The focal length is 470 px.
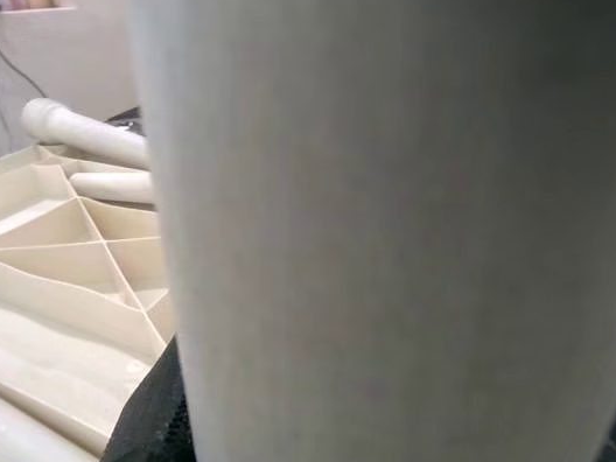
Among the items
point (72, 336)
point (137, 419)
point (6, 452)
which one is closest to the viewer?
point (137, 419)

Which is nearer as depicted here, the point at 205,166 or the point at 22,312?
the point at 205,166

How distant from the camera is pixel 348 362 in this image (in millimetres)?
50

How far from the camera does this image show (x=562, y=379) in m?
0.053

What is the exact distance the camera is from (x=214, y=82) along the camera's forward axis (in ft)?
0.146

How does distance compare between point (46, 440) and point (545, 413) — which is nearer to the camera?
point (545, 413)

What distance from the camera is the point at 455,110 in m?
0.040

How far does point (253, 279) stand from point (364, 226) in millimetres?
13

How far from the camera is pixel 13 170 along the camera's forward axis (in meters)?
0.414

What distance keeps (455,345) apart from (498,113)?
23mm

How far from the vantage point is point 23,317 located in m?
0.265

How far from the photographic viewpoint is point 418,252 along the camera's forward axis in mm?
45

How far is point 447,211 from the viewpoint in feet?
0.143

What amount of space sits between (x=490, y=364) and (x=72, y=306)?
0.254 meters

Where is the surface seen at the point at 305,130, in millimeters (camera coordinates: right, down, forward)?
(0, -9, 43)

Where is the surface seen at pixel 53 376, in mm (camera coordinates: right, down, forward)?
(-125, 71, 222)

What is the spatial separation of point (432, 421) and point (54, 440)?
183 mm

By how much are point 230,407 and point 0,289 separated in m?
0.283

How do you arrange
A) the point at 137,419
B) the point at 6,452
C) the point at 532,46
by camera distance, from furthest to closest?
the point at 6,452 > the point at 137,419 > the point at 532,46

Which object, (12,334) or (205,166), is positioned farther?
(12,334)

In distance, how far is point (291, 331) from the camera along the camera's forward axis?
0.164 ft

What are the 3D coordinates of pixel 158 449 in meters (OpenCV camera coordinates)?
(-0.020, 0.028, 0.059)
